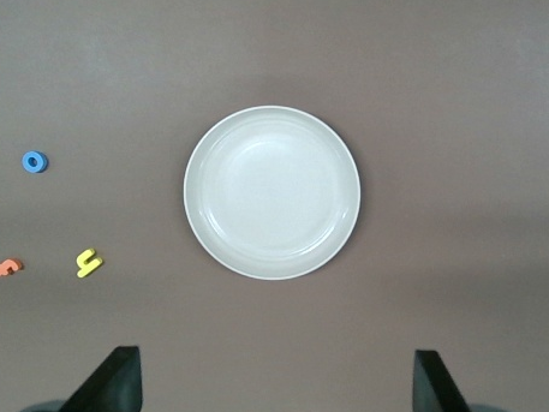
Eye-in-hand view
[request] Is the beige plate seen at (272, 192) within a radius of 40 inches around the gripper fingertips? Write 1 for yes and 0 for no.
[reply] 1
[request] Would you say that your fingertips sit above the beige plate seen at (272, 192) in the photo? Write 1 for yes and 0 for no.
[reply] 0
